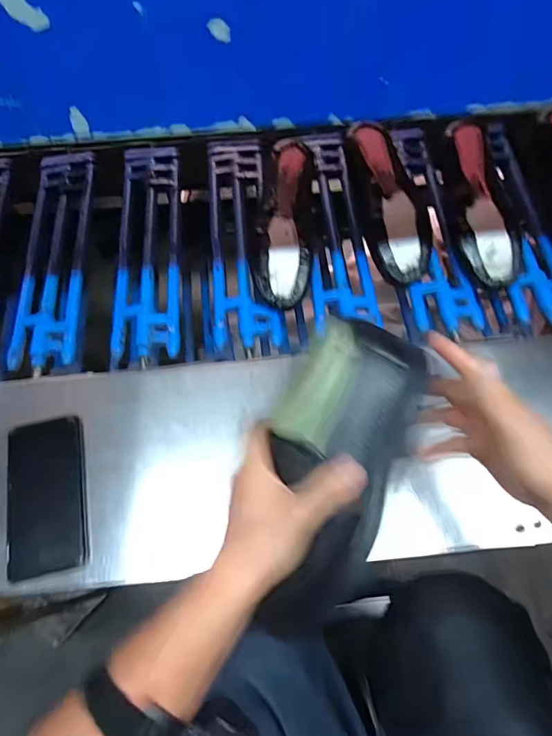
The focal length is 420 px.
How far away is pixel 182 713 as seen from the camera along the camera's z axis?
266 millimetres

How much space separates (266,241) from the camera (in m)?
0.561

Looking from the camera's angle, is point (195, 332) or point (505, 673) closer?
point (505, 673)

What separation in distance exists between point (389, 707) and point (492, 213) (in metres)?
0.599

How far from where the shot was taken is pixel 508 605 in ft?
1.405

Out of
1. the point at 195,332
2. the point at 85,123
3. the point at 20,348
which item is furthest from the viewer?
the point at 195,332

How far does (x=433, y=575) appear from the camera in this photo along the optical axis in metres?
0.434

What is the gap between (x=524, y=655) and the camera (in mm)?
401

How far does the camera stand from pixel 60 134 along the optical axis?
191 mm

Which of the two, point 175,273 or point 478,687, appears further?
point 175,273

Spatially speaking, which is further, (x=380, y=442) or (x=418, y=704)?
(x=418, y=704)

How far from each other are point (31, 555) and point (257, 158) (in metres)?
0.663

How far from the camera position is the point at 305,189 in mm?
610

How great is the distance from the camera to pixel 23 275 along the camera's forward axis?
623 millimetres

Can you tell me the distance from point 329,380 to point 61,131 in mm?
235

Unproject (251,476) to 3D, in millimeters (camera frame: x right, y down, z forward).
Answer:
(-20, 84, 327)

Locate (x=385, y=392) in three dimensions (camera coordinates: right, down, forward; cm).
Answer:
(8.7, 1.9, 33.5)

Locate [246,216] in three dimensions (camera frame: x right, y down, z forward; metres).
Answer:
(-0.047, -0.243, 0.655)

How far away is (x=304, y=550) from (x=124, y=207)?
60.0cm

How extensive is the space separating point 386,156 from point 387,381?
42.4 centimetres

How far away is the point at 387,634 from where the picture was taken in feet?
1.418

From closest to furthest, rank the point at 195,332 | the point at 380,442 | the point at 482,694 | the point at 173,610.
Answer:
1. the point at 173,610
2. the point at 380,442
3. the point at 482,694
4. the point at 195,332

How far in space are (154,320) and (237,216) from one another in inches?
8.80
